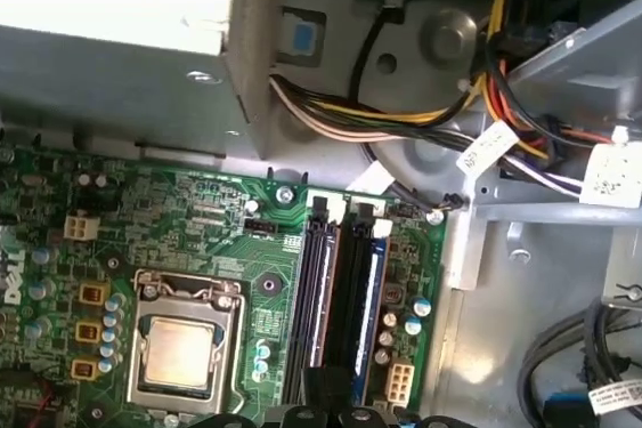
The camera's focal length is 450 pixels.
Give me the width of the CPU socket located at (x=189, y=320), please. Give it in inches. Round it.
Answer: Around 2 inches, I'd say.
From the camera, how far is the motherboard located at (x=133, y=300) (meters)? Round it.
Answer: About 0.21 meters from the camera.
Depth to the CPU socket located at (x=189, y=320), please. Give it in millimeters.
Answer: About 213 millimeters.
